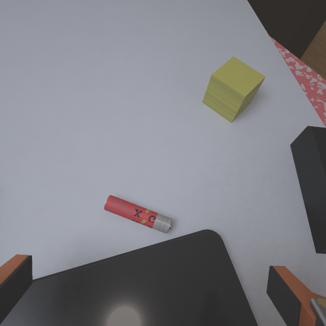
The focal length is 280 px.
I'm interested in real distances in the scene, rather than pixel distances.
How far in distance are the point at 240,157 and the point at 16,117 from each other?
178 millimetres

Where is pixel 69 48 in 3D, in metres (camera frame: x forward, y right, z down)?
(0.261, -0.088, -0.107)

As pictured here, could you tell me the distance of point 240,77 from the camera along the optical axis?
221 millimetres

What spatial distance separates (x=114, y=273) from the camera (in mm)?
160

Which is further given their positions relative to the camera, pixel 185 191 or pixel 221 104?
pixel 221 104

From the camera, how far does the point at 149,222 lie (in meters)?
0.177

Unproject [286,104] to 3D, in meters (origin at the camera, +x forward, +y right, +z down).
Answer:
(0.258, 0.115, -0.054)

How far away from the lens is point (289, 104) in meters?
0.258

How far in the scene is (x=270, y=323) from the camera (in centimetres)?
16.4

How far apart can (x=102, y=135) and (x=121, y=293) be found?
115mm

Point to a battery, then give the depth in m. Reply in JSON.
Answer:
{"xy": [138, 214], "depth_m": 0.177}

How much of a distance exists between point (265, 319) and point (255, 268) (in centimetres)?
2.9

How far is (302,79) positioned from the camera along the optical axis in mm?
280

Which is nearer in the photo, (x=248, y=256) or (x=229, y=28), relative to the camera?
(x=248, y=256)

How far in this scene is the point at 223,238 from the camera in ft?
0.611

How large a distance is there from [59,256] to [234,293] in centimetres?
10.6

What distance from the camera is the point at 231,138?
23.0 centimetres

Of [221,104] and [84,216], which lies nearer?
[84,216]

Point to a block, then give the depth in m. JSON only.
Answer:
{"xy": [232, 88], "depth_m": 0.214}

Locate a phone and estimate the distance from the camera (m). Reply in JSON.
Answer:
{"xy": [142, 289], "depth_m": 0.157}
